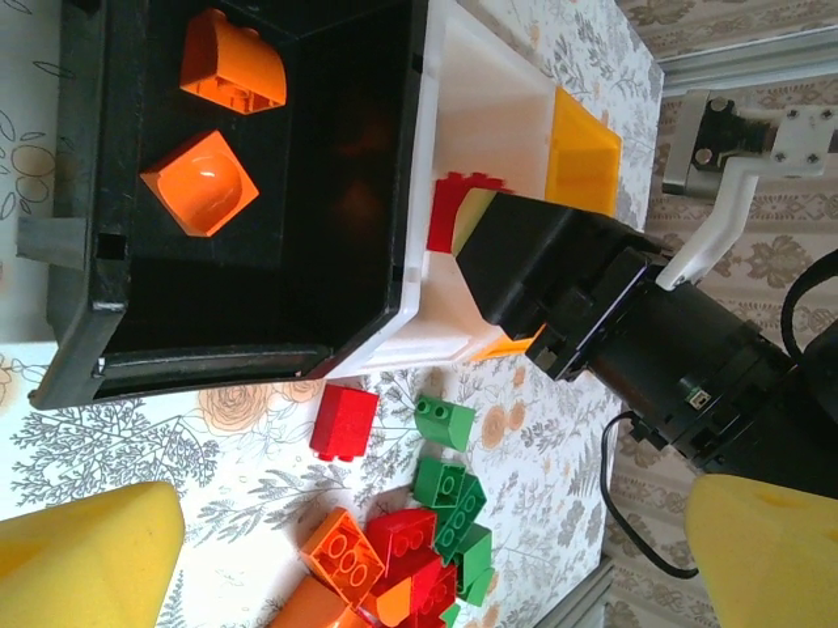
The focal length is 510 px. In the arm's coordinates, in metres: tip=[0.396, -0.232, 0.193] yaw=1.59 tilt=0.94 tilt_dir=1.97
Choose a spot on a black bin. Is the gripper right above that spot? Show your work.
Black bin: pixel (79, 301)
Where the gripper would land: (128, 381)
Gap right in the picture ≈ -0.020 m
Gap up in the picture ≈ 0.033 m
Picture right, in the arm's axes = (cos(yaw), sin(yaw)) = (cos(1.59), sin(1.59)) = (-0.019, 1.000)
Picture up, in the arm's axes = (-sin(yaw), cos(yaw)) = (-1.000, -0.019)
Move = gap right × picture right + gap up × picture up = -0.020 × (-0.019, 1.000) + 0.033 × (-1.000, -0.019) = (-0.033, -0.021) m
New position = tip + move = (0.396, -0.232) + (-0.033, -0.021) = (0.363, -0.253) m
Length of the move = √((-0.033)² + (-0.021)²) = 0.039 m
Lined up (within 0.02 m)? 0.039 ≥ 0.02, so no
